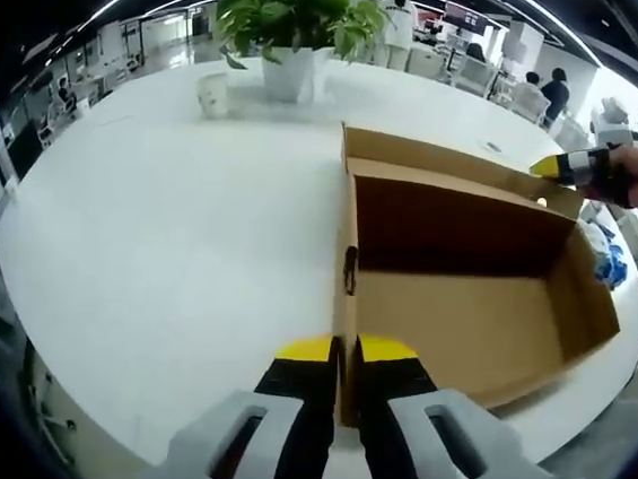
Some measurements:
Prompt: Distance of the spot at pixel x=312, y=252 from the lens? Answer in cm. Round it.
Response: 23 centimetres.

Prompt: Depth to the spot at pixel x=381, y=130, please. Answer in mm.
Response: 393 millimetres.

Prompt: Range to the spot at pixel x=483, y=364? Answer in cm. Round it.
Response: 15 centimetres.

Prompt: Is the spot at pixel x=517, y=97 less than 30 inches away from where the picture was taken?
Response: No.

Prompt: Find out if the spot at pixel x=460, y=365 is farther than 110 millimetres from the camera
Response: Yes.

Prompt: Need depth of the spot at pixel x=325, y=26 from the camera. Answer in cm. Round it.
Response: 30 centimetres.

